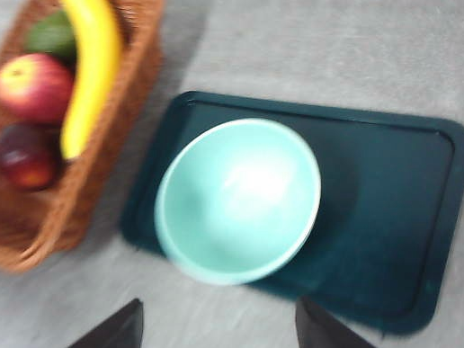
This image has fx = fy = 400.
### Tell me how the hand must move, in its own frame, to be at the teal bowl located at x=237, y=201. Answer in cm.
1.7 centimeters to the right / 4.3 centimeters down / 22.0 centimeters forward.

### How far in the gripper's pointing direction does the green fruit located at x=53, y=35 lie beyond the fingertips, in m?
Approximately 0.341 meters.

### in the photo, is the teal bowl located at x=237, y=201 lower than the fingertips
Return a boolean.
False.

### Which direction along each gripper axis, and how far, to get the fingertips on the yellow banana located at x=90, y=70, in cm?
11.9 centimeters to the left / 5.9 centimeters up / 29.8 centimeters forward.

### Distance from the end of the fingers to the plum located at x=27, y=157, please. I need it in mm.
Approximately 321 millimeters.

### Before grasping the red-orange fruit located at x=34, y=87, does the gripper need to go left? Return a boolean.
True

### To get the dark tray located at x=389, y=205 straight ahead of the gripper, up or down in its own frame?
Down.

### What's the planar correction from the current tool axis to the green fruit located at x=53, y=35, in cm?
16.4 centimeters to the left / 9.1 centimeters up.

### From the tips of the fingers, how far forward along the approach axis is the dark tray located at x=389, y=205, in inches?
Approximately 7.0 inches.

